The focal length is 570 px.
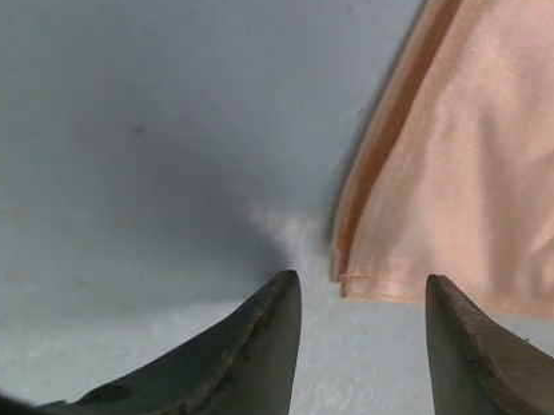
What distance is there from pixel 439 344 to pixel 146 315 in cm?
7.0

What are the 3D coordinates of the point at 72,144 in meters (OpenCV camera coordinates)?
(-0.038, -0.012, 0.117)

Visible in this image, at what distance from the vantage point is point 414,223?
0.158 metres

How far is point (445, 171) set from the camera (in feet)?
0.499

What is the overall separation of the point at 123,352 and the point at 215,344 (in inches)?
2.23

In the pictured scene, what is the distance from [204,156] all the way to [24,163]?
3.4 cm

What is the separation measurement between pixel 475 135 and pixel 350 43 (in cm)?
4.8

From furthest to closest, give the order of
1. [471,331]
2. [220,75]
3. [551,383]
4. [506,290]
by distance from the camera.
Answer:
1. [506,290]
2. [220,75]
3. [471,331]
4. [551,383]

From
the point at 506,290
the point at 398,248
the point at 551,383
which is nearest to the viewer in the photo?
the point at 551,383

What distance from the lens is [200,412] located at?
7.3 cm

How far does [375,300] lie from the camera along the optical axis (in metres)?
0.168

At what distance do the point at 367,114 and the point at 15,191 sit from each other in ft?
0.248

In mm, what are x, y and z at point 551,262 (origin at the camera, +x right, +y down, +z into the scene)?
(97, 19, 190)

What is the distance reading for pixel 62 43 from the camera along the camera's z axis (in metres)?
0.108

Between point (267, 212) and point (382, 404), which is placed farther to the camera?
point (382, 404)

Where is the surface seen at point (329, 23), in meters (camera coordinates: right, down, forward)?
(0.011, -0.039, 0.121)

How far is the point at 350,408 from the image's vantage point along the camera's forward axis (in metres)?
0.190

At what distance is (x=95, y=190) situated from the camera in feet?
0.404

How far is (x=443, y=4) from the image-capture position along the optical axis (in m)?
0.127

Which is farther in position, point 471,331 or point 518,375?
point 471,331

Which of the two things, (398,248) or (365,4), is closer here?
(365,4)

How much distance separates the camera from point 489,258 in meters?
0.177
